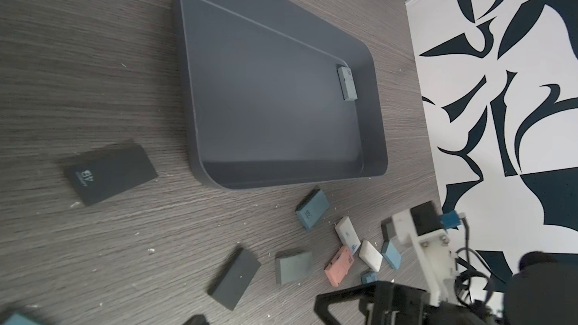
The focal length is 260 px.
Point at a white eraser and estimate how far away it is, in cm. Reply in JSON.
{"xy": [344, 228], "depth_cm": 34.9}
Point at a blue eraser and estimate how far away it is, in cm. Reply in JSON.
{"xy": [314, 206], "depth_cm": 31.0}
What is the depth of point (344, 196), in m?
0.370
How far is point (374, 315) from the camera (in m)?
0.200
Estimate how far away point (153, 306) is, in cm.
19.0
